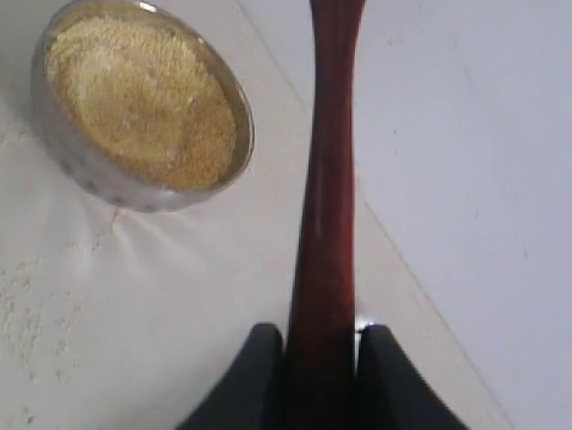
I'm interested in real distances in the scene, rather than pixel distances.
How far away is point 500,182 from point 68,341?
1.133 feet

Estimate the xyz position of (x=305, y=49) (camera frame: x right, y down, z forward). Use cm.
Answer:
(1.8, -15.4, 55.8)

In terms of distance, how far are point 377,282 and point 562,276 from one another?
15.6cm

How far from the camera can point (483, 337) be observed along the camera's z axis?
553 millimetres

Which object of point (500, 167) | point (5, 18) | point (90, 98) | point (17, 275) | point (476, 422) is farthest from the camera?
point (476, 422)

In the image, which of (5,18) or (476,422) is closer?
(5,18)

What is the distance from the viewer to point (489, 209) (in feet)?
1.65

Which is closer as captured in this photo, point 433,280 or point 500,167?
point 500,167

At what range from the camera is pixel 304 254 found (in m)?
0.11

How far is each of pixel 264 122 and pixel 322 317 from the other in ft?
1.46

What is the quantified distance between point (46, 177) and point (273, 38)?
0.28 metres

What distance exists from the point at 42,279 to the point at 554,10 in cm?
38.3

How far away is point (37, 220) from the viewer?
362mm

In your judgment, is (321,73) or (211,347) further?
(211,347)

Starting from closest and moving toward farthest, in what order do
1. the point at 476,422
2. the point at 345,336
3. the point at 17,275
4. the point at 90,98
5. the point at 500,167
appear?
the point at 345,336 < the point at 17,275 < the point at 90,98 < the point at 500,167 < the point at 476,422

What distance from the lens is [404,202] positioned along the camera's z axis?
0.55 m

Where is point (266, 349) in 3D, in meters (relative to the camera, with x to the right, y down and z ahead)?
(-0.003, 0.023, 0.103)

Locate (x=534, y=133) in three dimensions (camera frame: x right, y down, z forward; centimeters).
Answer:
(19.4, -6.3, 46.0)

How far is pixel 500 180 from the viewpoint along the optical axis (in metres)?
0.49

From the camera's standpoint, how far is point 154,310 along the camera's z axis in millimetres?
385

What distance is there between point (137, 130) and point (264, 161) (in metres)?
0.15

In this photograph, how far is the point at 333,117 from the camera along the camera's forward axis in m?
0.11

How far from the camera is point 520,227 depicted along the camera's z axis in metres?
0.49
